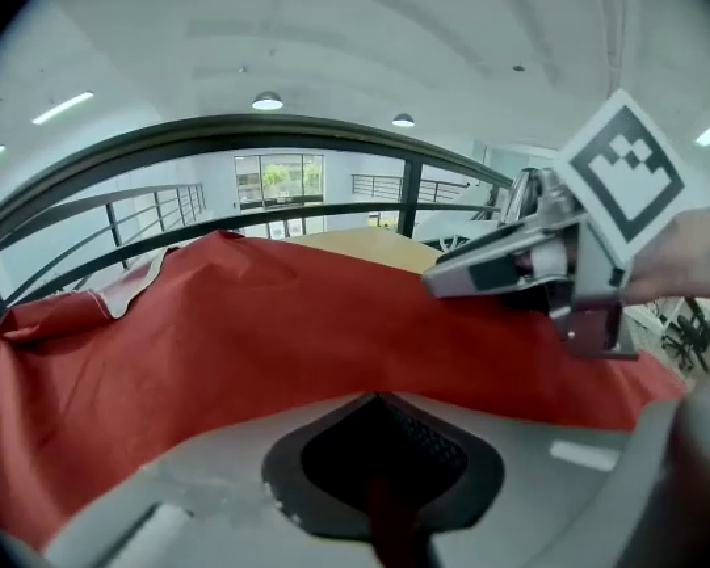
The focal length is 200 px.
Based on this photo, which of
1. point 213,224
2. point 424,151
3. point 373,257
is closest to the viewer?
point 373,257

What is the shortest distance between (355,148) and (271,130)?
0.226m

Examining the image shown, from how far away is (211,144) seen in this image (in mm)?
324

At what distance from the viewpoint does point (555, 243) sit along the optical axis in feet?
0.264

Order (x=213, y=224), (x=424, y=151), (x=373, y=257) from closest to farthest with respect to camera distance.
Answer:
(x=373, y=257) < (x=213, y=224) < (x=424, y=151)

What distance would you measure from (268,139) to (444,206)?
2.490 ft

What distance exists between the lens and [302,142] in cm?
41.7

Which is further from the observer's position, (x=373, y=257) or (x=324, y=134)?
(x=324, y=134)

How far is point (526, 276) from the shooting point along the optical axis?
102 millimetres

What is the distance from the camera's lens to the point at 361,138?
0.479 meters

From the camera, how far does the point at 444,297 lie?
0.159 meters

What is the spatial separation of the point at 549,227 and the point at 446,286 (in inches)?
3.36

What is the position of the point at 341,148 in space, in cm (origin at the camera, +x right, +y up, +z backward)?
(-4.0, 36.0, -47.5)

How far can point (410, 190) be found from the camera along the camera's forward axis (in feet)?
2.218

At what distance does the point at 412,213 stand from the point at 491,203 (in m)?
4.630

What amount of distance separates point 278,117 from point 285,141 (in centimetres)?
5.6

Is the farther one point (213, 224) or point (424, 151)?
point (424, 151)

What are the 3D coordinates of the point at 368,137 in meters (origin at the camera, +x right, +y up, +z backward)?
(0.030, 0.412, -0.486)

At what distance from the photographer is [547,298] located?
11.5 cm

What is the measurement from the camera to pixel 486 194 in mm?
3873

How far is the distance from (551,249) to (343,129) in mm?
543

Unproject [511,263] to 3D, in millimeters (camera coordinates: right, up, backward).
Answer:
(100, 15, -106)
